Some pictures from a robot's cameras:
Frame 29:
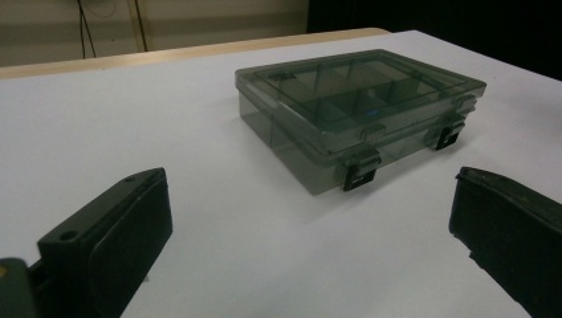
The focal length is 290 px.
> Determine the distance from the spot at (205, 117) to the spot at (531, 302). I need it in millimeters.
264 mm.
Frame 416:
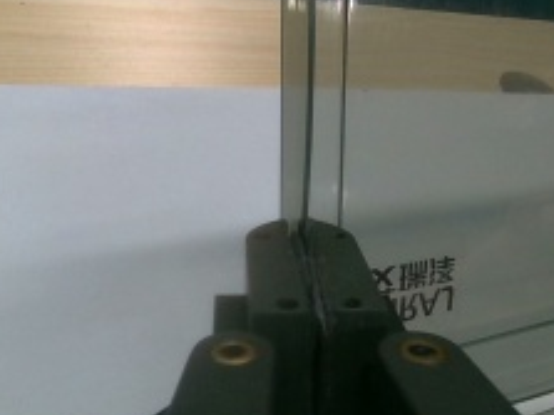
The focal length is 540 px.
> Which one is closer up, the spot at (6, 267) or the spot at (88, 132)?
The spot at (6, 267).
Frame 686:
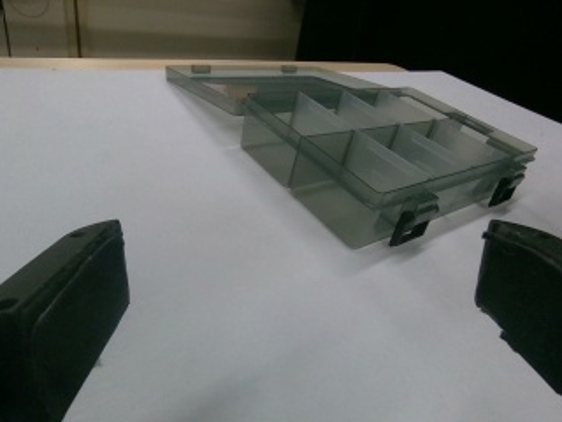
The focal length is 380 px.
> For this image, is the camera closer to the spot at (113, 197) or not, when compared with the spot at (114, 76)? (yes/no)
Yes.
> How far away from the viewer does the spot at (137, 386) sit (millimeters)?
134 mm.
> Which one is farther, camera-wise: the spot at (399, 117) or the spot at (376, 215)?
The spot at (399, 117).
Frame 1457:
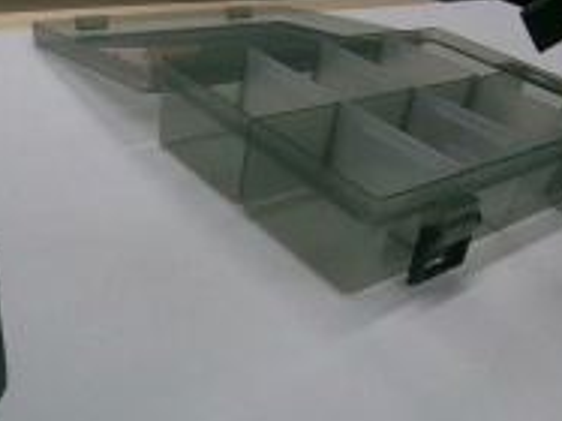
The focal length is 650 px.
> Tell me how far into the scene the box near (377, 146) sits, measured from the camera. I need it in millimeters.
262 mm.
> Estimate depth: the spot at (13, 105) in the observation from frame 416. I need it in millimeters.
187 mm.
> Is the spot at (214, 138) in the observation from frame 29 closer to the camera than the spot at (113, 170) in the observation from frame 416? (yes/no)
No.
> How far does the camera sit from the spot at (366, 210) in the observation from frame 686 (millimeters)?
204 mm.
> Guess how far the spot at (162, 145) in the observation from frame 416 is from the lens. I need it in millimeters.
197 mm.
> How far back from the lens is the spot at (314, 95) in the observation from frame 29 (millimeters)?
250 mm.
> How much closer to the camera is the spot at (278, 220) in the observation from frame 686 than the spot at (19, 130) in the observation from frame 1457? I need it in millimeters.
60 mm.
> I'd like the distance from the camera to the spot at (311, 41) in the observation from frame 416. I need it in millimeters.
112 mm.
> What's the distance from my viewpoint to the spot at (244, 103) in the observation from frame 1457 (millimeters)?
314 mm.
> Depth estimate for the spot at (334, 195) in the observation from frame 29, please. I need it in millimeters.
218 mm.
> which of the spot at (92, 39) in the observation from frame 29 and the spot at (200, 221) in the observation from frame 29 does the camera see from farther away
The spot at (92, 39) in the observation from frame 29.
